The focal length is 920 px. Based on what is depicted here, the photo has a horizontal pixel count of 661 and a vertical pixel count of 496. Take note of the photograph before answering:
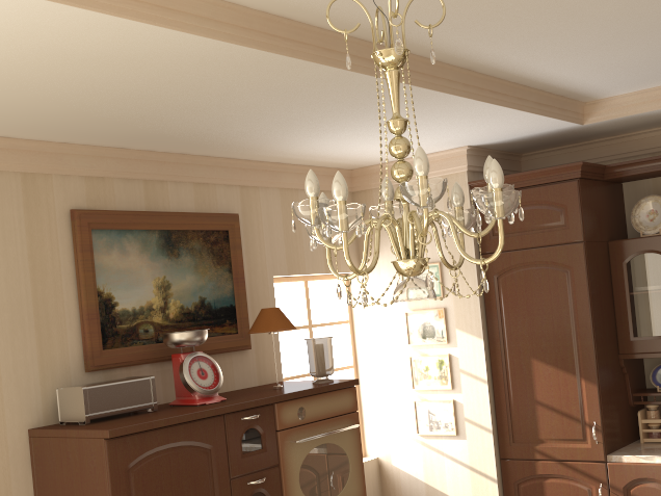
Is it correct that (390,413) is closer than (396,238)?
No

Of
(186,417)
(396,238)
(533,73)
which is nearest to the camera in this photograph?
(396,238)

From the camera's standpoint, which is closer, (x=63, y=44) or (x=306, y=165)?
(x=63, y=44)

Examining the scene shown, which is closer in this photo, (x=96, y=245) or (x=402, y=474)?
(x=96, y=245)

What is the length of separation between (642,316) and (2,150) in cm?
318

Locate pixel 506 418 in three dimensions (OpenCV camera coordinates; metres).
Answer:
(0.95, 0.92, 4.89)

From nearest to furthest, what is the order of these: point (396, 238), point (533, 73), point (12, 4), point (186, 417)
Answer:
point (396, 238) → point (12, 4) → point (186, 417) → point (533, 73)

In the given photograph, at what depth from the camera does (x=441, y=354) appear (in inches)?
201

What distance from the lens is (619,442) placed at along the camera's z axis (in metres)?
4.70

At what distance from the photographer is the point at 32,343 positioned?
3.71m

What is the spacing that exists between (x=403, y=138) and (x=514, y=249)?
2.93 metres

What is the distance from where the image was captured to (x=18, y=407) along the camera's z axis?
11.9ft

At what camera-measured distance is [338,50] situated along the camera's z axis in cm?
307

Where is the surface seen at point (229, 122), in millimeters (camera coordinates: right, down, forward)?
(-410, -509, 3784)

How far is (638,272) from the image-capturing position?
4.75 m

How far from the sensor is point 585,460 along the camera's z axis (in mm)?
4615

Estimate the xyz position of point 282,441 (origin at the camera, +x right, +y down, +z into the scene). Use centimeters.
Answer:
(-21, 86, 405)

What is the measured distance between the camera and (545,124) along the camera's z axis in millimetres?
4513

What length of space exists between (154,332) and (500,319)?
73.5 inches

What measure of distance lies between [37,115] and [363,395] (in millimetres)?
2774

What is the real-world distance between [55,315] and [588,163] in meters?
2.66

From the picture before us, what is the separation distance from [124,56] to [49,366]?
155 cm

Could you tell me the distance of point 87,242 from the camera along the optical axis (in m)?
3.92
